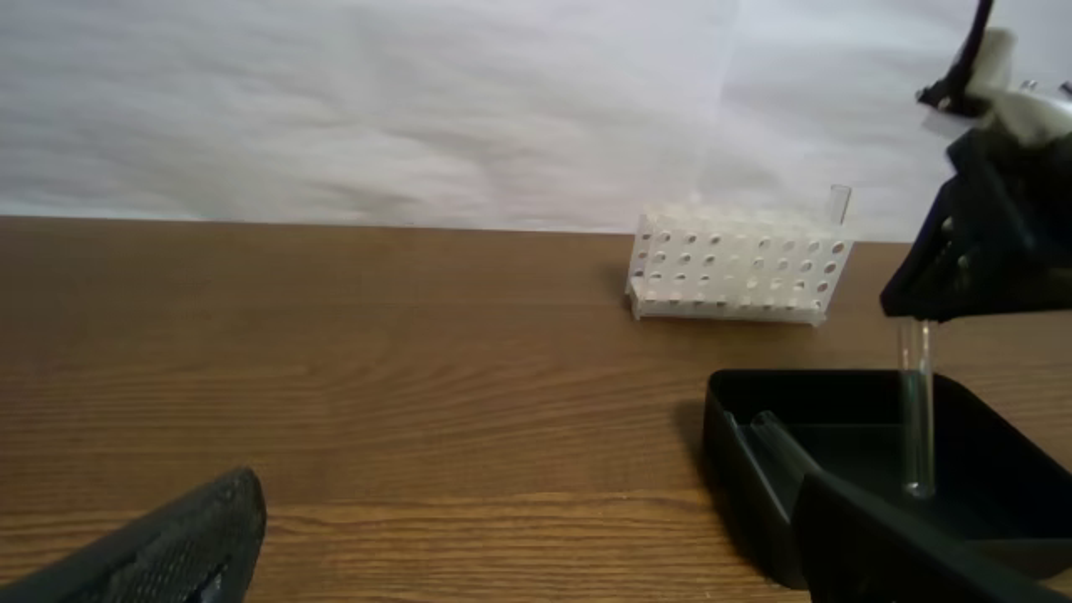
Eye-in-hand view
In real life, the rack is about 19.0 cm long.
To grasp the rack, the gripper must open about 9.9 cm.
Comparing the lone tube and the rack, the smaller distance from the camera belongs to the rack.
